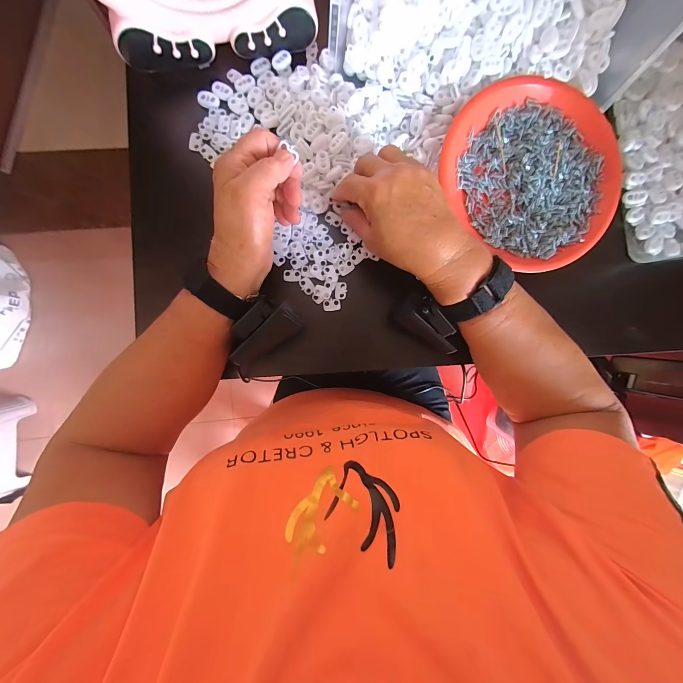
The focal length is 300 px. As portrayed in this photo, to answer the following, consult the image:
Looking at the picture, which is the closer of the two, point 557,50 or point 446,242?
point 446,242

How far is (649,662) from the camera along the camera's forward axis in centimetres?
12.3

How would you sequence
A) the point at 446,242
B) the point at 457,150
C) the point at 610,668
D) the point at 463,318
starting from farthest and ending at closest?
1. the point at 457,150
2. the point at 463,318
3. the point at 446,242
4. the point at 610,668

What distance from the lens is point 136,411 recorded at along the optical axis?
9.99 inches

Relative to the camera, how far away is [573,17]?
11.56 inches

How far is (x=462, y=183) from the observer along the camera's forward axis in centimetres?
32.5

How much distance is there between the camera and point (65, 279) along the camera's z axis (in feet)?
3.787

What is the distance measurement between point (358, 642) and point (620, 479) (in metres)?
0.210

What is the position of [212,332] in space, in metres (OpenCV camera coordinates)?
(-0.110, -0.007, 0.252)

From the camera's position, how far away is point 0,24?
0.915 metres

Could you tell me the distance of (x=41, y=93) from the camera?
41.78 inches

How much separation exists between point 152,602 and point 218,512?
0.049 m

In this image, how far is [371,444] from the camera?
24.1cm

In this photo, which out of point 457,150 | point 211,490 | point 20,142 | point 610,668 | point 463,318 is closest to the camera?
point 610,668

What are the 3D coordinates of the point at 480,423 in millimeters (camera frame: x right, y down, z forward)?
(292, 173, 620)

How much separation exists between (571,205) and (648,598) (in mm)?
344

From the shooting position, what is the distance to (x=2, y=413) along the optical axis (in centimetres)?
89.6

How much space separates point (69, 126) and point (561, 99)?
1.665 m

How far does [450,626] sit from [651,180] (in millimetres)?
478

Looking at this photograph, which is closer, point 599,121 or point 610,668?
point 610,668

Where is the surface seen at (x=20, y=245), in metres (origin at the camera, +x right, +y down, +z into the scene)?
(-1.158, -0.345, 1.064)

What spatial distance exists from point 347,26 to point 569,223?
310mm
